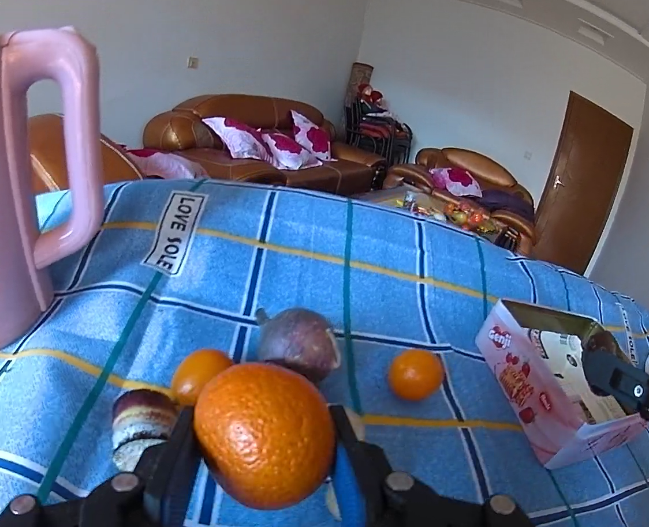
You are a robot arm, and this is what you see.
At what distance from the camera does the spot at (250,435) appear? 0.08 metres.
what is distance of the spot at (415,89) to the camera 3.88 metres.
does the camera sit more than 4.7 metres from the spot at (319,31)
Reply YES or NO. NO.
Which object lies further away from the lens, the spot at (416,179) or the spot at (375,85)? The spot at (375,85).
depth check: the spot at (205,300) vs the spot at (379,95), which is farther The spot at (379,95).
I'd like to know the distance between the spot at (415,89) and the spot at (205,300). 4.41 metres.
